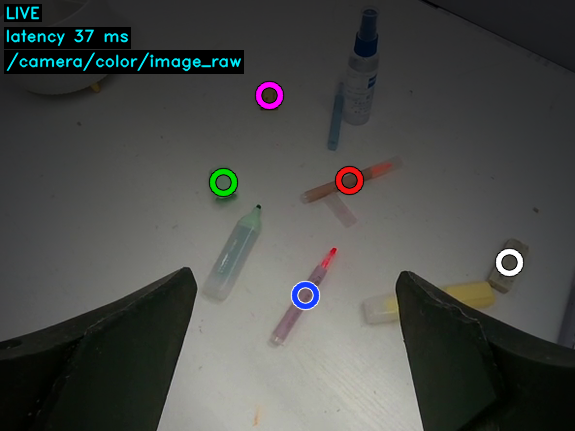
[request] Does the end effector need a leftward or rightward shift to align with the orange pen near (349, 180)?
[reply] Easy: right.
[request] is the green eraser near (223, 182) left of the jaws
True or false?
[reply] True.
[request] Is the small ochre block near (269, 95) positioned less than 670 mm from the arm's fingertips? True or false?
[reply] True.
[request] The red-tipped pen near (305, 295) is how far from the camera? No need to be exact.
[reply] It's about 344 mm away.
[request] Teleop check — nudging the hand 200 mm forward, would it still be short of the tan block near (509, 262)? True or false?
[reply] False.
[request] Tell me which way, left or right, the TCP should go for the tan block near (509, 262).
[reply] Right, as far as I can tell.
